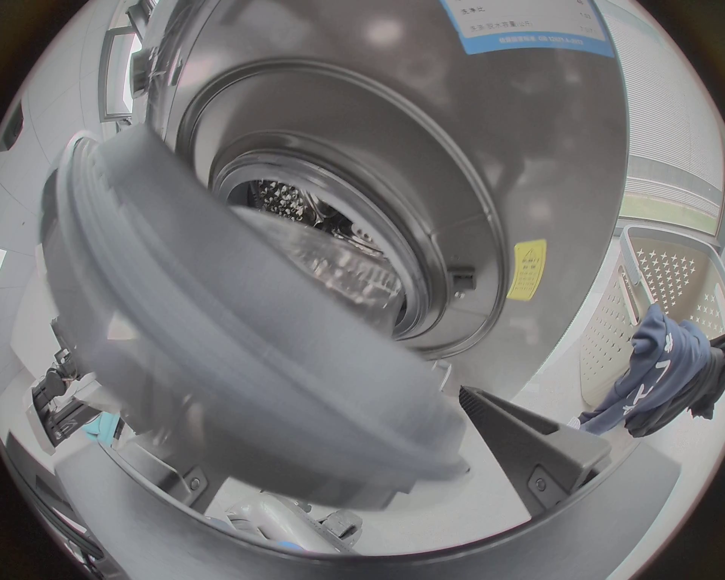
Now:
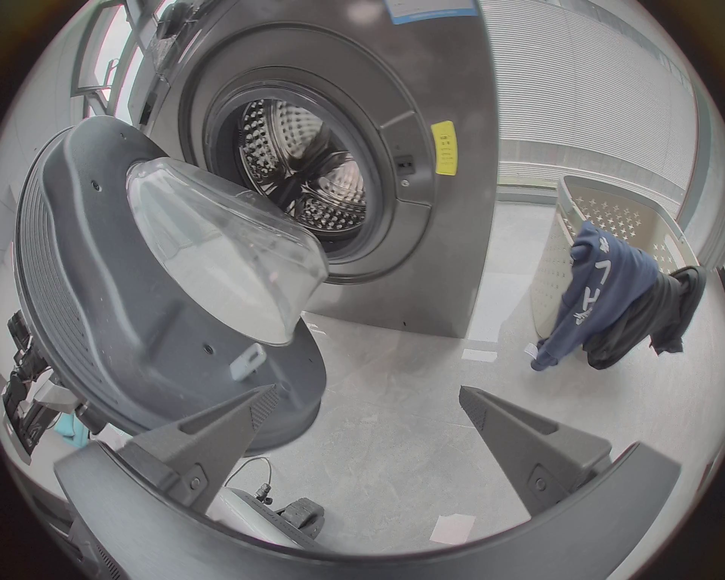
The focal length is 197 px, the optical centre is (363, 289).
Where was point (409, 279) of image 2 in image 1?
[451, 364]
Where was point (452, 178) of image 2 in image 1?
[525, 302]
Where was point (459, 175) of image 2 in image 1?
[534, 300]
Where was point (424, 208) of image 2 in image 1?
[480, 319]
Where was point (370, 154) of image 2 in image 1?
[415, 259]
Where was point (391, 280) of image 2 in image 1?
[431, 360]
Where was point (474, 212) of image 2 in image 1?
[541, 330]
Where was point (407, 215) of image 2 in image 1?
[457, 320]
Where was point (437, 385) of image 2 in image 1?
[470, 451]
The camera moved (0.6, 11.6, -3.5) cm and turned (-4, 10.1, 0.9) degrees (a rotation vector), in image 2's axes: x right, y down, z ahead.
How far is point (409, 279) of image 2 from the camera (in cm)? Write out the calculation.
In image 1: (451, 364)
Lens distortion: too large to triangulate
Estimated depth ≈ 35.4 cm
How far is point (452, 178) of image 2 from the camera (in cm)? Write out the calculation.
In image 1: (525, 302)
Lens distortion: too large to triangulate
Estimated depth ≈ 18.2 cm
